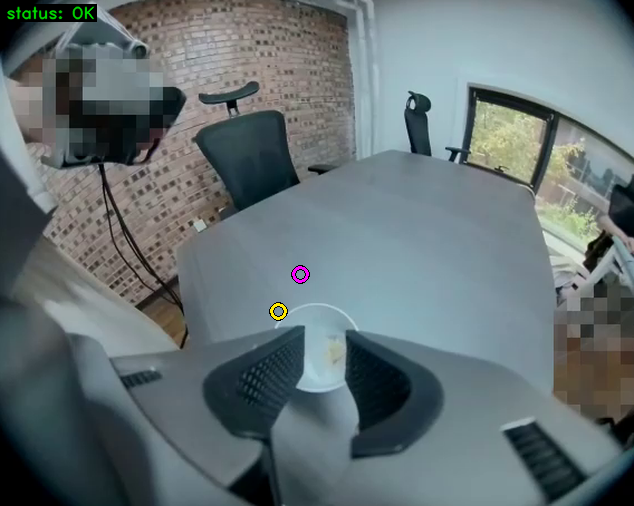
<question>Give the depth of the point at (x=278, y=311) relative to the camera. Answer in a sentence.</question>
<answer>The distance from the camera to the point at (x=278, y=311) is 8.9 inches.</answer>
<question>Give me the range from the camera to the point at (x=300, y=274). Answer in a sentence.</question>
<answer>In this image, the depth of the point at (x=300, y=274) is roughly 10.7 inches.</answer>
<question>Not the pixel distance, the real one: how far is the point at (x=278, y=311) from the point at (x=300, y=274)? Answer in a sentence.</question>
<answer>The estimated distance from the point at (x=300, y=274) to the point at (x=278, y=311) is 2.8 inches.</answer>
